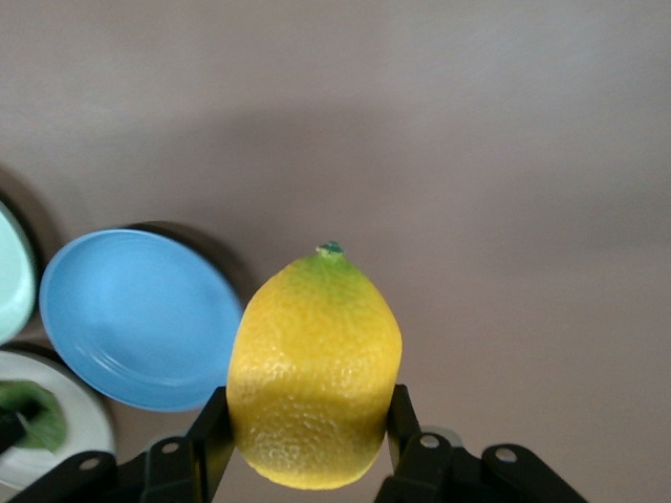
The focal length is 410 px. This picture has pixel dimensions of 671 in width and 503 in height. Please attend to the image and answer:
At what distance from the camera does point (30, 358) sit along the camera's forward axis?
0.420 meters

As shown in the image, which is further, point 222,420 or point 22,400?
point 22,400

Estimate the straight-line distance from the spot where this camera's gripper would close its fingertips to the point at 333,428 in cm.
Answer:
3.8

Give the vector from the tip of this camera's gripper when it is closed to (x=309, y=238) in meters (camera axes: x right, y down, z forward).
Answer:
(-0.014, -0.073, 0.194)

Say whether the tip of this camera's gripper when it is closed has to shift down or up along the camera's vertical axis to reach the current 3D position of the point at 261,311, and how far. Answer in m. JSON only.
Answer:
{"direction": "up", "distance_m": 0.040}

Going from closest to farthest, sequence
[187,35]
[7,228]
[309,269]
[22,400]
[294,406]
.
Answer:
[294,406] → [309,269] → [187,35] → [7,228] → [22,400]

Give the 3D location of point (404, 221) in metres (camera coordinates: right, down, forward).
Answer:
(0.056, -0.027, 0.346)

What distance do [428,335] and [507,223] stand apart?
0.413 feet

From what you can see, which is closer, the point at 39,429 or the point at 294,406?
the point at 294,406

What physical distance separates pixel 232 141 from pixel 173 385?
0.255 m

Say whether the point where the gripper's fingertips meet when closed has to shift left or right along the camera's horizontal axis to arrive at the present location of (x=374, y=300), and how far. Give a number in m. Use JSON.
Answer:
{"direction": "right", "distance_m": 0.024}

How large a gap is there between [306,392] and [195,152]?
27.1cm

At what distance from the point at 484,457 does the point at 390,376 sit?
0.041 metres

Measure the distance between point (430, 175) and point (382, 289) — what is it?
110 millimetres

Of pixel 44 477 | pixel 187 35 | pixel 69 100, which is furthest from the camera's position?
pixel 69 100

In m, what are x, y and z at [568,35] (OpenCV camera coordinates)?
(0.164, -0.155, 0.286)

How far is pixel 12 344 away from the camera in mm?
428

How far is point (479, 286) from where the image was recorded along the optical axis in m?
0.361

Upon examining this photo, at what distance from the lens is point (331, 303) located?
13.5cm

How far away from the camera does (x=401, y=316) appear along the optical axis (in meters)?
0.379

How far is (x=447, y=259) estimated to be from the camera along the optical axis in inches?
13.97

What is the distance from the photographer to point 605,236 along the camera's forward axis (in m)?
0.336

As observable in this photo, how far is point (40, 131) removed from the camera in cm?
34.2

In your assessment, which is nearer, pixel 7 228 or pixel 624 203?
pixel 624 203

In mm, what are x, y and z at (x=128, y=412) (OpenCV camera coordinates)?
(-235, 178, 450)

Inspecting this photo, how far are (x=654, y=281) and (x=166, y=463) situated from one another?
40.0 cm

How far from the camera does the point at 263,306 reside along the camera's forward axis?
14.1 centimetres
